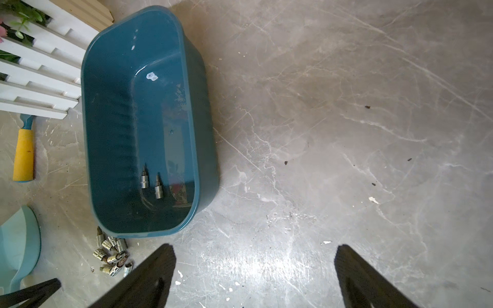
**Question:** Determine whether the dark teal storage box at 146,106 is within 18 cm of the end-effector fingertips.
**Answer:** No.

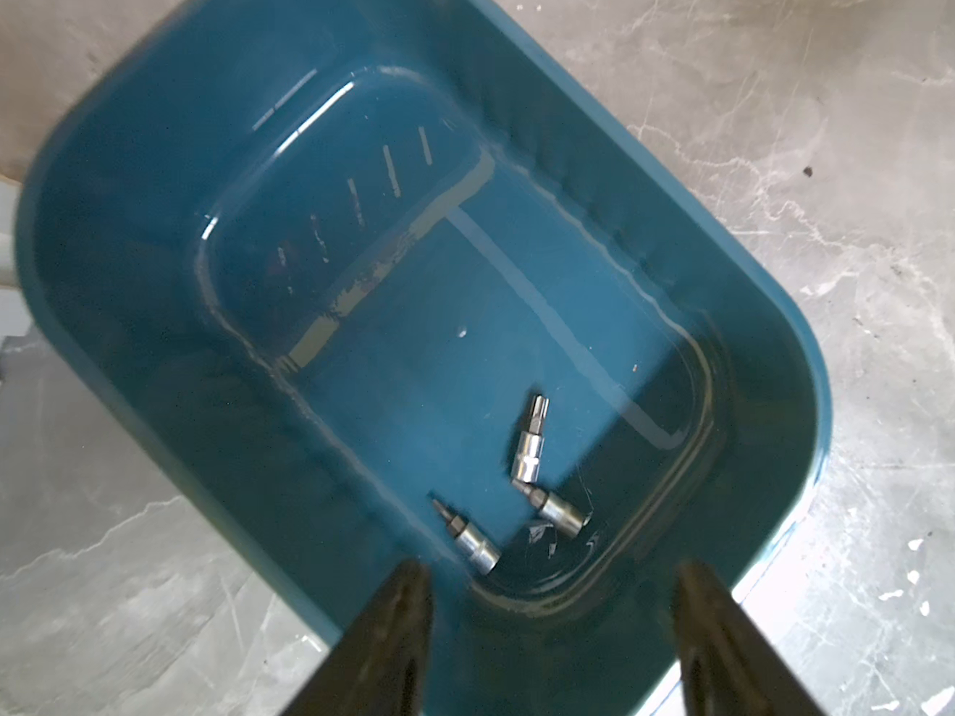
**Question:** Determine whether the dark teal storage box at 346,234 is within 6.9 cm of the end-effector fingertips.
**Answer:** No.

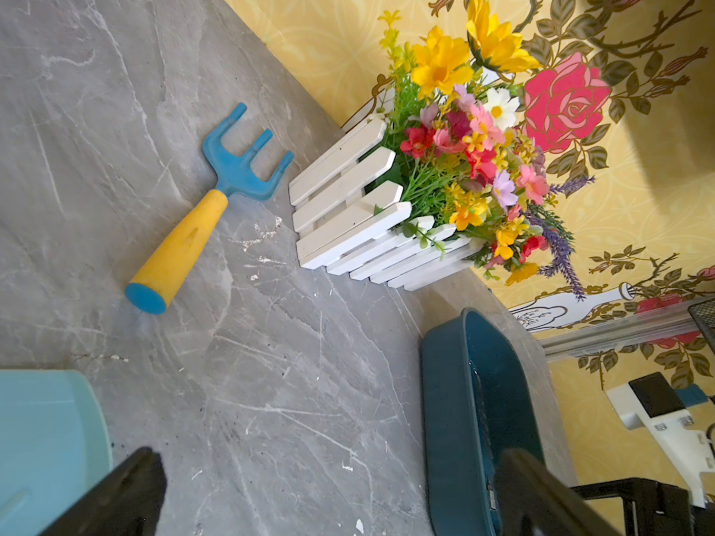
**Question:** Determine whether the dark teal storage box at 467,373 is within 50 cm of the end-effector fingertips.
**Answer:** Yes.

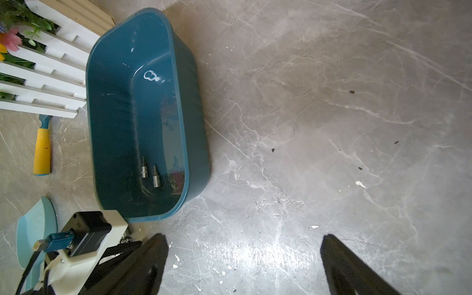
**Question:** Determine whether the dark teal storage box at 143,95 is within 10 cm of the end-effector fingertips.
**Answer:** No.

